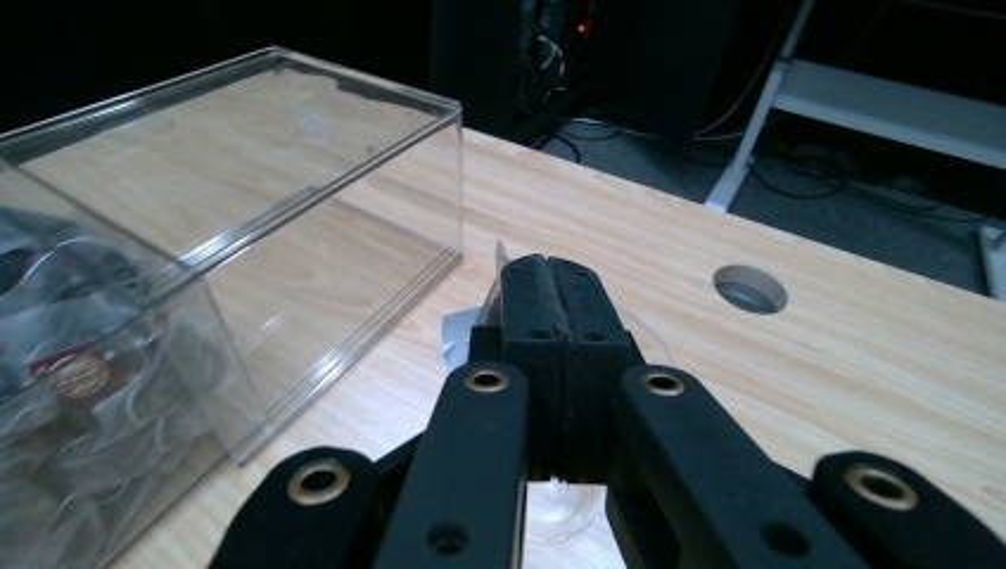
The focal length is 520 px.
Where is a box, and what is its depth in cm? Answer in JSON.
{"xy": [266, 171], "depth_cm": 37.0}
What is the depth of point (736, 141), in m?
1.80
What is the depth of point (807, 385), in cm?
29.6
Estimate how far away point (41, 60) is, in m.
0.86
